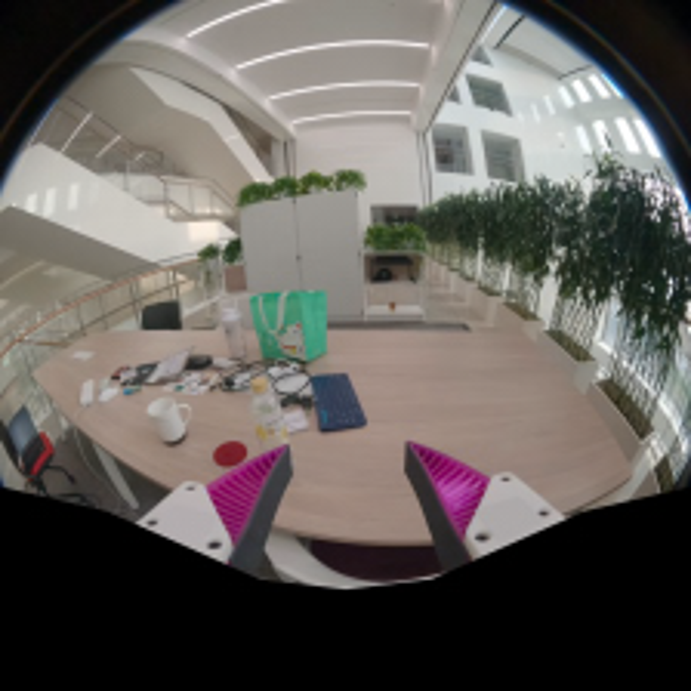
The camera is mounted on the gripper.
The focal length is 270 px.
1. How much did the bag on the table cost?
Can't tell from the photo.
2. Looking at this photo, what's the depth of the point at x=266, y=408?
~46.3 cm
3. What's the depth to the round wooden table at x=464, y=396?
~73.4 cm
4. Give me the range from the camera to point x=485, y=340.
~109.4 cm
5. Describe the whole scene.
A light wooden table stands in a bright, modern white interior, with a mug, bottles, a bag, a keyboard and a clutter of cables on it. Behind it are a cabinet topped with plants and a white staircase, and a row of tall leafy plants runs along the right. Two gripper fingers reach in from the bottom of the view.
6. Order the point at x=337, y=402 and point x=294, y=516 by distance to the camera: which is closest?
Point x=294, y=516
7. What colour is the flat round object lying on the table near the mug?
Red.
